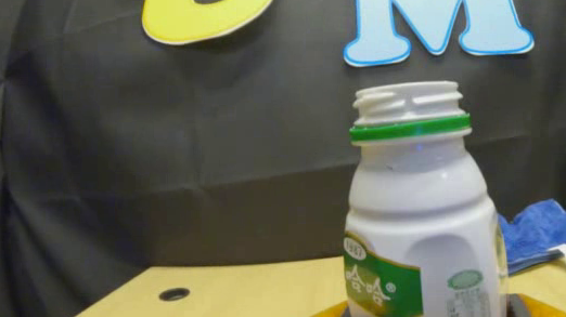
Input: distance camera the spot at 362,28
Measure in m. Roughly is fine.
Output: ~0.61 m
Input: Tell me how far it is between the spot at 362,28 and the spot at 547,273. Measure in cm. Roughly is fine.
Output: ~57 cm
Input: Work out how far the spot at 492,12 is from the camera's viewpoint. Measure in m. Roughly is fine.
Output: ~0.54 m
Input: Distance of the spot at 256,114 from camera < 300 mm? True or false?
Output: false
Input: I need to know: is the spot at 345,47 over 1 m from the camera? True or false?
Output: false
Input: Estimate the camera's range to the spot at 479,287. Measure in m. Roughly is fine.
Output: ~0.09 m
